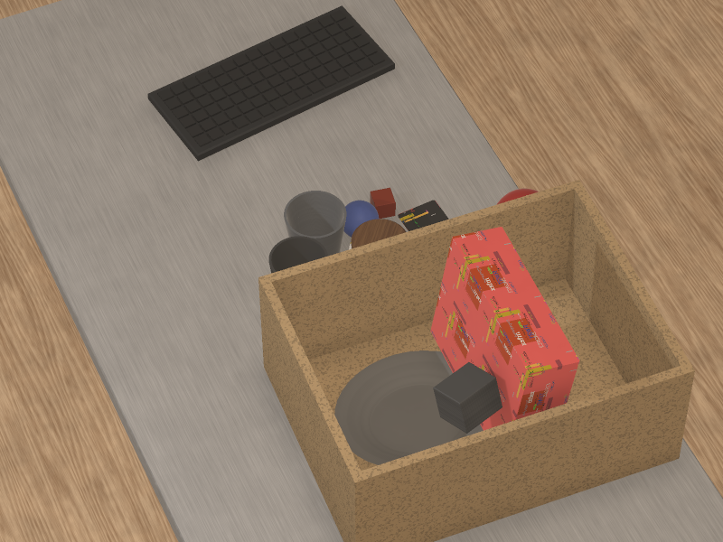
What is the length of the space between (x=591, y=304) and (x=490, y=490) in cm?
31.8

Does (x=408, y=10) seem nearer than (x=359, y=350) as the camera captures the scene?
No

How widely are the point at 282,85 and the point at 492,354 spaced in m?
0.627

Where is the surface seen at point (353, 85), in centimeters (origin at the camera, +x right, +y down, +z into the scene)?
(-1.0, -24.3, 302.3)

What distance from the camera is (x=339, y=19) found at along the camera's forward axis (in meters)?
3.087

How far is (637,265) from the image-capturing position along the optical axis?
3860 mm

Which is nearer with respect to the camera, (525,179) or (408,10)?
(525,179)

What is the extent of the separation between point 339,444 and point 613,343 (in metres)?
0.424

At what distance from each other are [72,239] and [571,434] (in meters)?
0.715

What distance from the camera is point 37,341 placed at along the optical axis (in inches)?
148.14

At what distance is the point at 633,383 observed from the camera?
2515 mm

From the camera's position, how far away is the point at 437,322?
105.34 inches

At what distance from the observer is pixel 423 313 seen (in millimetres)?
2763

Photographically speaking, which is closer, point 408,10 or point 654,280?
point 654,280

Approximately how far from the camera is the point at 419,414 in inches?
105.01

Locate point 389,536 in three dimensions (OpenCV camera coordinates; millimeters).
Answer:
(31, 292, 2543)

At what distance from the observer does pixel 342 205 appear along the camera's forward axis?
2.786 metres
